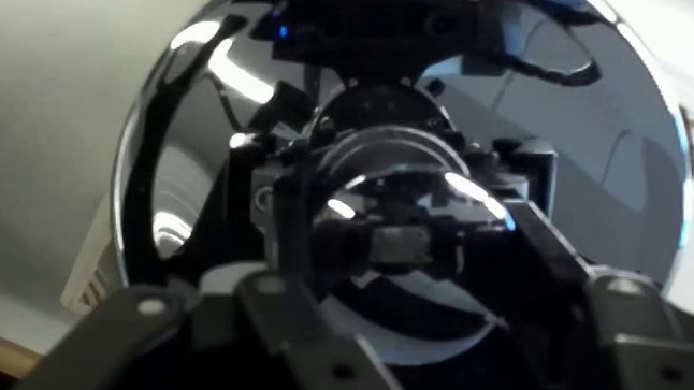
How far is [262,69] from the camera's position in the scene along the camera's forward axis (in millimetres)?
191

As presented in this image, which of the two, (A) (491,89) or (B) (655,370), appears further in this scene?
(A) (491,89)

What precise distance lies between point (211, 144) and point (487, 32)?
72mm

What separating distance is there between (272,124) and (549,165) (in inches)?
2.69

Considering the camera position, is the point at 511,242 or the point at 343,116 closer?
the point at 511,242

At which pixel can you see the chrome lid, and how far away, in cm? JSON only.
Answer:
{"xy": [516, 92], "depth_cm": 19.4}

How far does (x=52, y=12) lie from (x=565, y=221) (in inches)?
6.31

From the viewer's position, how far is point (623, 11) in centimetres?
25.2

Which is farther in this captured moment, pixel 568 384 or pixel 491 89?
pixel 491 89

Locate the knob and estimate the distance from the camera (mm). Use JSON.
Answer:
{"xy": [402, 216], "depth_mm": 177}

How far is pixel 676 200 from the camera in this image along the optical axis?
0.639 feet

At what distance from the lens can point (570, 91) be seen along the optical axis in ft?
0.63

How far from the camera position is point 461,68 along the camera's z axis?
193 millimetres

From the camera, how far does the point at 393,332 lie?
0.20 meters

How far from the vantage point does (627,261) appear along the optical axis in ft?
0.65

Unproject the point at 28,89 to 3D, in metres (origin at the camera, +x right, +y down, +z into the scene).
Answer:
(-0.104, -0.034, 0.246)

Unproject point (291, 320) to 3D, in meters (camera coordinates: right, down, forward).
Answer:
(-0.008, 0.018, 0.114)

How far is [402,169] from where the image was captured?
0.18 m
